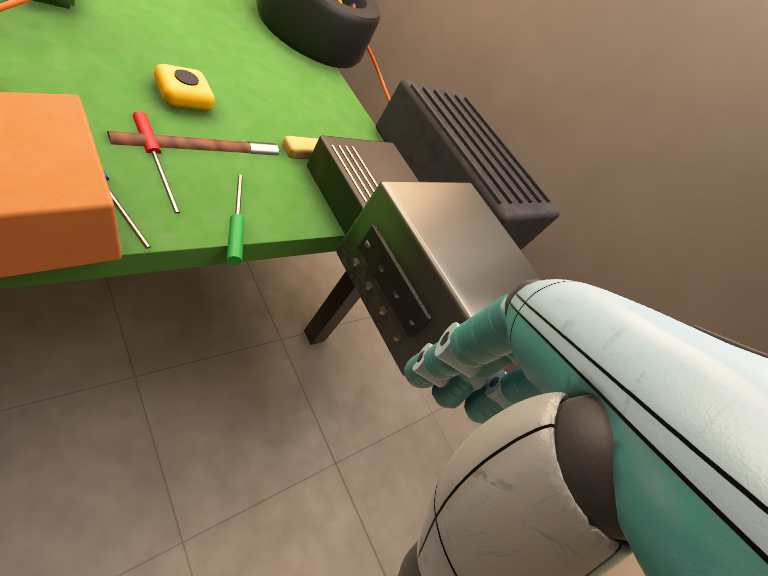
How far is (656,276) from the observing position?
1.457 m

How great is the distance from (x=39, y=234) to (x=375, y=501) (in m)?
1.271

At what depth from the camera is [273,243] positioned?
0.856 metres

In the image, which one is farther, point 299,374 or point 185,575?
point 299,374

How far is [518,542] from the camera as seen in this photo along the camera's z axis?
0.079m

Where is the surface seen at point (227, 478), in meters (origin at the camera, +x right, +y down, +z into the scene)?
(-0.472, 0.574, 1.249)

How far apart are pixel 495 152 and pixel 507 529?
4.185 ft

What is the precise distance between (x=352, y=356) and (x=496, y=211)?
93.1cm

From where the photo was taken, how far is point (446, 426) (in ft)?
5.762

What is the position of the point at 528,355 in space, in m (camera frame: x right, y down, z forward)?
(0.039, 0.018, 0.112)

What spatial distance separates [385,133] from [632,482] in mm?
1333

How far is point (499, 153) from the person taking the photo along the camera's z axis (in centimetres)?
124.0

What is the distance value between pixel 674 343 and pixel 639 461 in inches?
0.99

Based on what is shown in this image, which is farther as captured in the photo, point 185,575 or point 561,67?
point 561,67

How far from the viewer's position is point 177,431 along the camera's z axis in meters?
1.256

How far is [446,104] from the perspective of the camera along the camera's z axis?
4.051 ft

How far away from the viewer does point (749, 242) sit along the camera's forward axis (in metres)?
1.259

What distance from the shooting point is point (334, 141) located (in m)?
0.991

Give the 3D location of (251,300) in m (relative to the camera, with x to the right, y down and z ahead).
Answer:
(-0.525, 0.050, 1.644)

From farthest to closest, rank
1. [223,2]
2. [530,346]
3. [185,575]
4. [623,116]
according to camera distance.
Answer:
[623,116] > [223,2] > [185,575] > [530,346]

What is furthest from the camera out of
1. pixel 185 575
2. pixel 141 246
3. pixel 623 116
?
pixel 623 116

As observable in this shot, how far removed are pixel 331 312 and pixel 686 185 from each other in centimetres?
126.2

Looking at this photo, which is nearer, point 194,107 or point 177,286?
point 194,107
